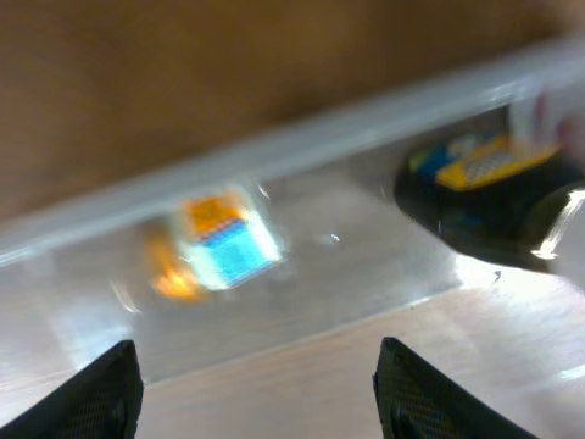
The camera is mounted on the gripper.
Q: Estimate depth: pixel x=321, y=299. (in centimeters) Tell me briefly.
A: Depth: 21.5 centimetres.
Q: Camera distance of pixel x=455, y=243, in centimeters? Tell me briefly.
A: Its depth is about 15.3 centimetres.
Q: How far is pixel x=101, y=326 from where the picture was taken, in centimeters? Tell me briefly.
A: About 20.1 centimetres.
Q: camera to pixel x=238, y=314 distance pls
(in centimeters) Tell me briefly.
A: 21.1 centimetres from the camera.
